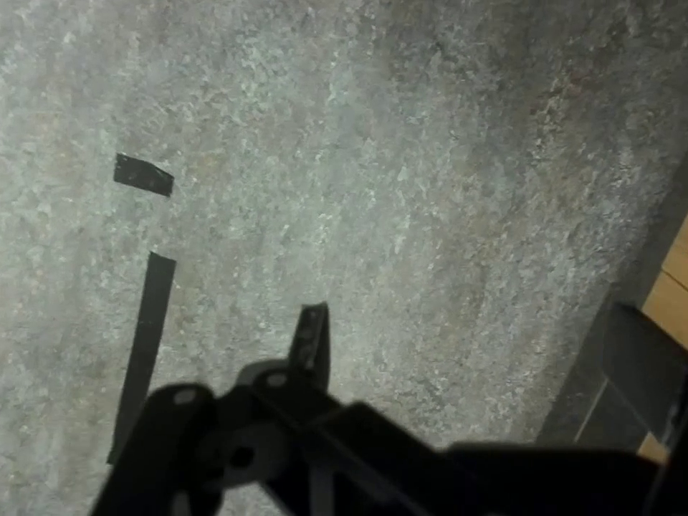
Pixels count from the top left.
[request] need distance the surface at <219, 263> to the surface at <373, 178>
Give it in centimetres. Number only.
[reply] 31.5
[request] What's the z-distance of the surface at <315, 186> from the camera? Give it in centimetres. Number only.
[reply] 87.8
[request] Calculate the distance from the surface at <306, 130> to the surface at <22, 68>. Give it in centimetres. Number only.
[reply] 45.9
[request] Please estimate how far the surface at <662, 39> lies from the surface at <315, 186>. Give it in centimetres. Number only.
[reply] 56.0
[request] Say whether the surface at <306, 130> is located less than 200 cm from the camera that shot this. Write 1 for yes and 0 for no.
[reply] 1
